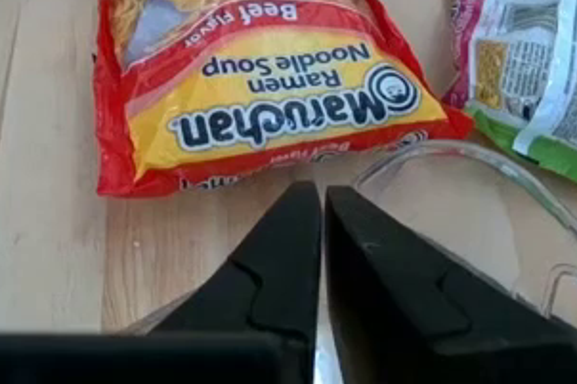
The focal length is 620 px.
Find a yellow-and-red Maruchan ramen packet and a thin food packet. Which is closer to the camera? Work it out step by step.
Yellow-and-red Maruchan ramen packet: pixel (258, 73), depth ≈ 24.0 cm
Thin food packet: pixel (564, 23), depth ≈ 28.5 cm
Comparison: 24.0 < 28.5
Answer: yellow-and-red Maruchan ramen packet
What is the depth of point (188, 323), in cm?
6.0
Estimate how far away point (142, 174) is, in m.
0.218
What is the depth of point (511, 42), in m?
0.282
